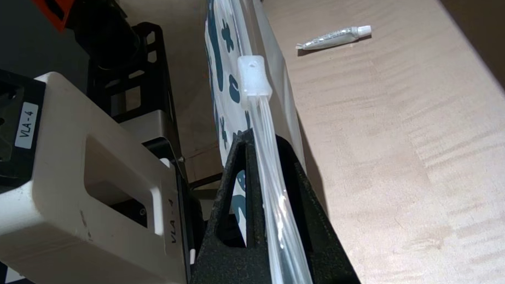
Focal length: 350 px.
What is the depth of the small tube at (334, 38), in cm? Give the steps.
Actual size ≈ 7.2 cm
Endpoints: (296, 48), (370, 29)
Apparent size = √((370 − 296)² + (48 − 29)²) = 76 px
Distance from the camera = focal length × actual size / apparent size = 350 × 7.2 / 76 = 33.2 cm
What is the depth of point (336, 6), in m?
0.378
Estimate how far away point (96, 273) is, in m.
0.332
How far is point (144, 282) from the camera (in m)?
0.378
